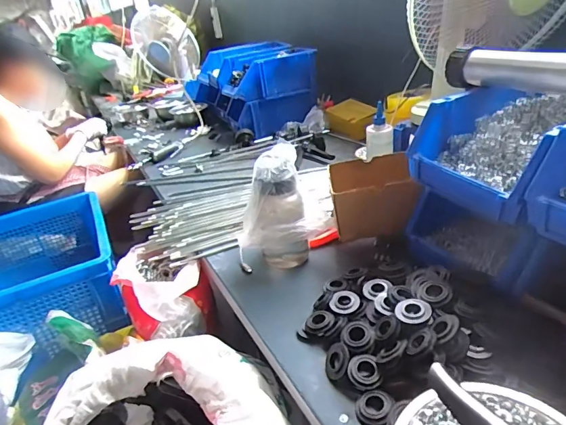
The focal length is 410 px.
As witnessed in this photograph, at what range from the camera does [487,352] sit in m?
0.499

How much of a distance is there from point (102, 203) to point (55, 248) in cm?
26.2

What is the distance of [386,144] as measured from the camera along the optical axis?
0.969 metres

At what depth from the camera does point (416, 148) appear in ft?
2.085

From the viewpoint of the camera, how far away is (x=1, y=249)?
1.438m

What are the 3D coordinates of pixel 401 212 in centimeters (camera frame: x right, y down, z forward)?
(22.0, 0.1, 76.3)

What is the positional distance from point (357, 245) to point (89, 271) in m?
0.692

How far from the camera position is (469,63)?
0.671 metres

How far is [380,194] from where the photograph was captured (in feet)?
2.427

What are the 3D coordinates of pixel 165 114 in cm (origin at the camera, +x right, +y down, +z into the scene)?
(-62.9, -52.7, 220.3)

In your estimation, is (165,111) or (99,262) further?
(165,111)

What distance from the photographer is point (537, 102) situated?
0.585m

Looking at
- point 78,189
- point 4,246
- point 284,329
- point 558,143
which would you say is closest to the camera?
point 558,143

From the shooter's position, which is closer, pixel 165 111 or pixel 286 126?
pixel 286 126

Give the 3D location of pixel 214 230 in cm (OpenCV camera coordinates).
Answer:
(-16.3, 4.3, 97.7)

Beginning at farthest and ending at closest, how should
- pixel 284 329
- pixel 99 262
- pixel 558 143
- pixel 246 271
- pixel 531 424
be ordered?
pixel 99 262 → pixel 246 271 → pixel 284 329 → pixel 558 143 → pixel 531 424

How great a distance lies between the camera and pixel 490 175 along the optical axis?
22.19 inches

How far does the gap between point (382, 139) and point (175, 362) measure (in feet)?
2.181

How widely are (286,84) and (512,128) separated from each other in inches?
44.38

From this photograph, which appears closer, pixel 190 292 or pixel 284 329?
pixel 284 329

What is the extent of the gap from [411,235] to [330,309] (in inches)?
7.96

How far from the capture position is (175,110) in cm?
211.7

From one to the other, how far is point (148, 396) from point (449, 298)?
0.546 meters
